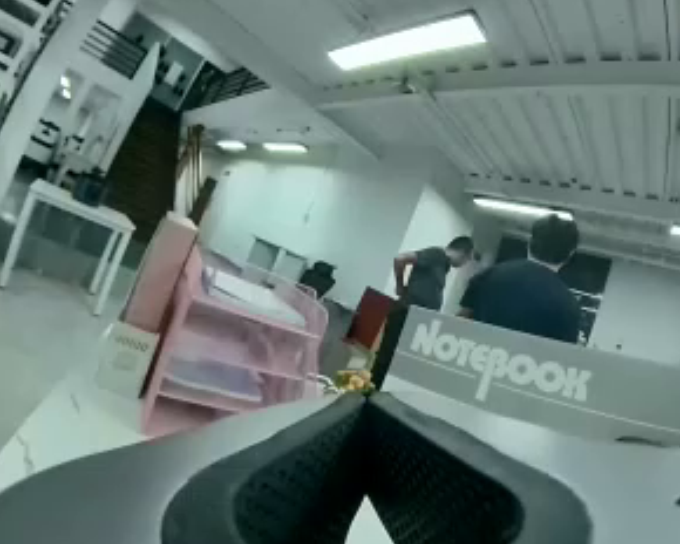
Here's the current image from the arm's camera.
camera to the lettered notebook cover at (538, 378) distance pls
The z-distance from the camera to the lettered notebook cover at (538, 378) is 20cm.
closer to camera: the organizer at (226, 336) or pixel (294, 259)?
In the comparison between the organizer at (226, 336) and pixel (294, 259), the closer to the camera is the organizer at (226, 336).
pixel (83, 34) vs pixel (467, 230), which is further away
Between pixel (83, 34) and pixel (467, 230), the one lying at greater depth is pixel (467, 230).
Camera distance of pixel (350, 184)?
Pixel (350, 184) is at a depth of 463cm.
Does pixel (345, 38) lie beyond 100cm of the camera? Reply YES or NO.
YES.
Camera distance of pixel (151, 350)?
The range from the camera to pixel (151, 350) is 58cm.
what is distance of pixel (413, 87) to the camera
Pixel (413, 87) sits 233cm from the camera.
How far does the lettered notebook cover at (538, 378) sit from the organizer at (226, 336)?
A straight line from the organizer at (226, 336) to the lettered notebook cover at (538, 378) would be 52cm long.
